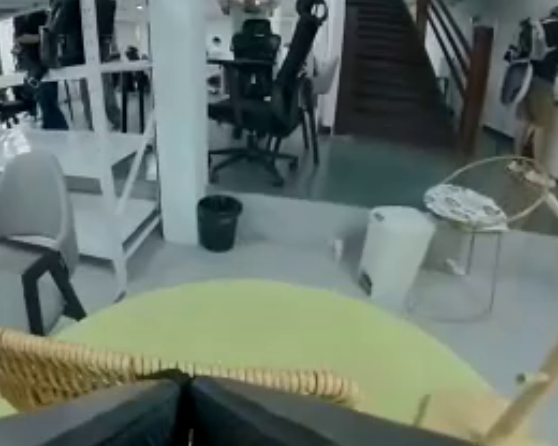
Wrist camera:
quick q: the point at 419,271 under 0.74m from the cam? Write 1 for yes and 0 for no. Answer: 0
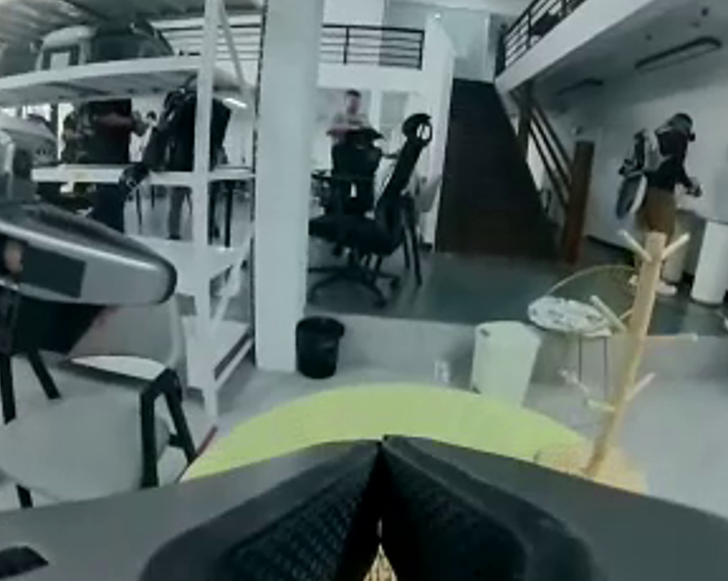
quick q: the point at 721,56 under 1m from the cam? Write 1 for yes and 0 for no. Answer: 0
